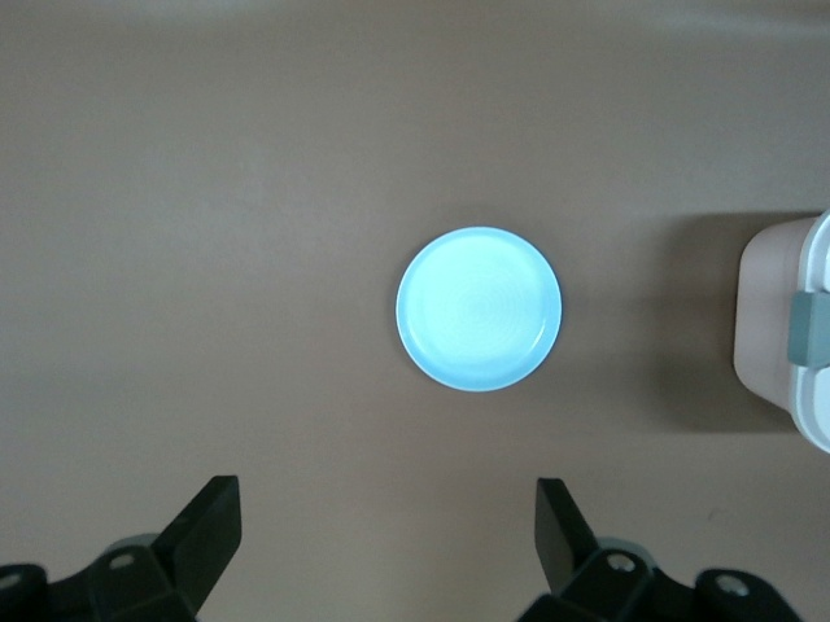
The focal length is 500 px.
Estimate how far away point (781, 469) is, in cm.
59.9
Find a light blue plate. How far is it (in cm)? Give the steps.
Pixel: (479, 310)
Endpoints: (396, 309), (562, 309)
Span in pixels = 562 - 396 = 166 px
True span ~ 18.7 cm
Depth = focal length * true span / span in pixels = 500 * 18.7 / 166 = 56.3 cm
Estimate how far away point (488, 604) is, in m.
0.627
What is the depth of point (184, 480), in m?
0.616
